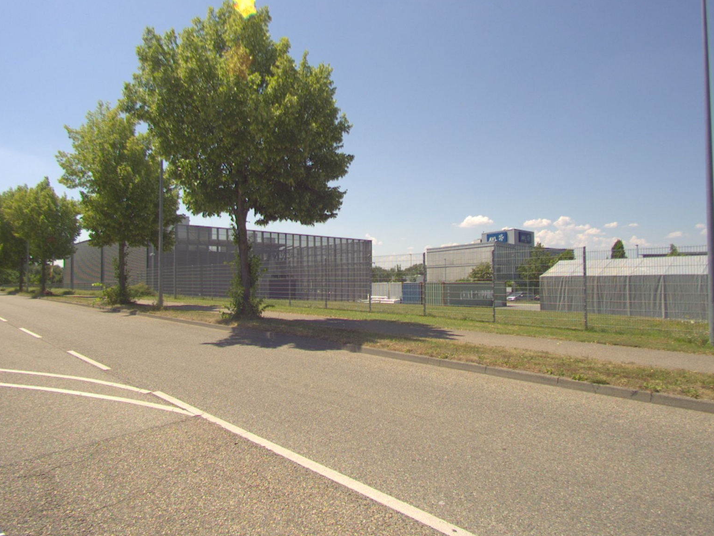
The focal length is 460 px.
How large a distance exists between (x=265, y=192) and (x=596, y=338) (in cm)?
841

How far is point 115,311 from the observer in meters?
18.5

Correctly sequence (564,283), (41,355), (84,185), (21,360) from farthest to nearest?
(564,283)
(84,185)
(41,355)
(21,360)

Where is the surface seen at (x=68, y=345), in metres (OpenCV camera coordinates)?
(-6.45, 1.68, 9.95)

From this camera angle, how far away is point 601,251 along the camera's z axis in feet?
38.9

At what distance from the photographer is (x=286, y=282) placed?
69.5 ft

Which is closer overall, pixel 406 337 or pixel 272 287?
pixel 406 337

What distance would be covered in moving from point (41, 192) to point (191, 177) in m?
27.7

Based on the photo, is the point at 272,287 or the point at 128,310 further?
the point at 272,287

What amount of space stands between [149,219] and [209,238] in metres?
34.5

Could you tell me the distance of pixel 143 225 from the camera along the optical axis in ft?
62.6

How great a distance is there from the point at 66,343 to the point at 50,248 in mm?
26797

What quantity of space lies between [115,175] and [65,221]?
17.8 metres

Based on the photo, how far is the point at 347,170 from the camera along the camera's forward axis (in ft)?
43.4

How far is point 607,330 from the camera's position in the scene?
12.8 m

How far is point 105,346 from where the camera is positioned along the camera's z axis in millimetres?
9800

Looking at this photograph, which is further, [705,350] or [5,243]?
[5,243]

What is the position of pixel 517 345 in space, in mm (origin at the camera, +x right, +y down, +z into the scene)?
(3191, 1494, 9530)

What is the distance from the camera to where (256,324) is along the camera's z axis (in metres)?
12.1

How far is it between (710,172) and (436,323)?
23.3 ft

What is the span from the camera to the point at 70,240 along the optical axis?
34073mm

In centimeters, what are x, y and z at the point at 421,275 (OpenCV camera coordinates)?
(211, 24, 1557)

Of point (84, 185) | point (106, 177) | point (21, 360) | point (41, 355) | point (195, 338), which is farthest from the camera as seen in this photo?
point (84, 185)
